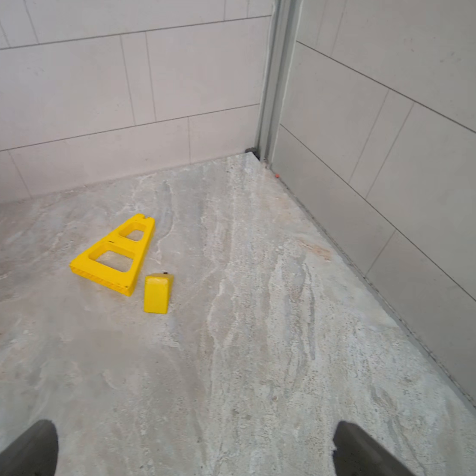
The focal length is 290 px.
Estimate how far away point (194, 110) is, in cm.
49.6
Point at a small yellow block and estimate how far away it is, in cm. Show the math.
Position in the image: (156, 292)
Endpoints: (154, 313), (160, 273)
Apparent span = sqrt((160 - 154)^2 + (313 - 273)^2) = 40 px
Actual span: about 4.7 cm
Distance = focal length * actual span / apparent span = 290 * 4.7 / 40 = 34.1 cm
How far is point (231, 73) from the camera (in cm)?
47.6
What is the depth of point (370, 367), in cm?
30.8
